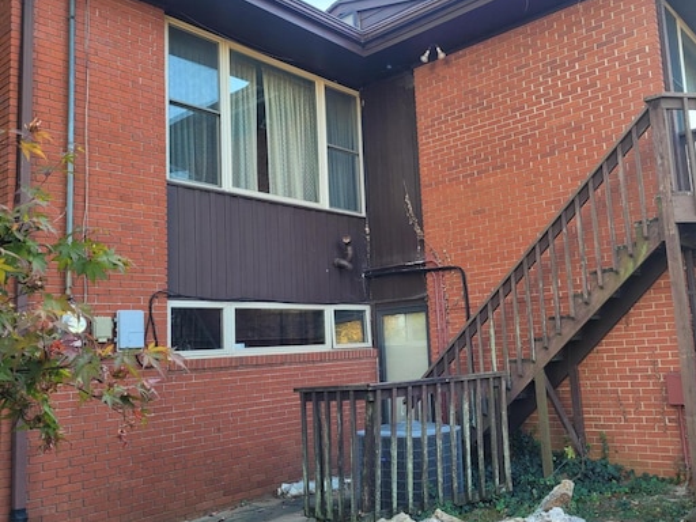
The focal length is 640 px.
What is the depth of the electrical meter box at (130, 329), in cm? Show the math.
Edges: (130, 309), (130, 349)
Actual span ≈ 36.1 cm
Apparent span = 349 - 309 = 40 px
Depth = focal length × actual span / apparent span = 640 × 36.1 / 40 = 577.6 cm
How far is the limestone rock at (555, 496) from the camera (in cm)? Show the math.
Edges: (571, 480), (543, 511)
Actual span ≈ 31.7 cm
Apparent span = √((571 - 543)² + (511 - 480)²) = 42 px
Depth = focal length × actual span / apparent span = 640 × 31.7 / 42 = 483.0 cm
